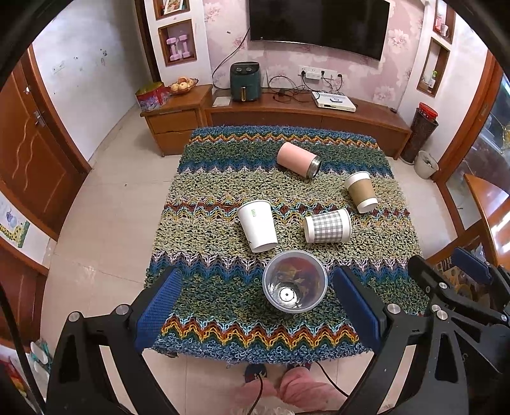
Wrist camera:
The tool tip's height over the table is 25 cm.
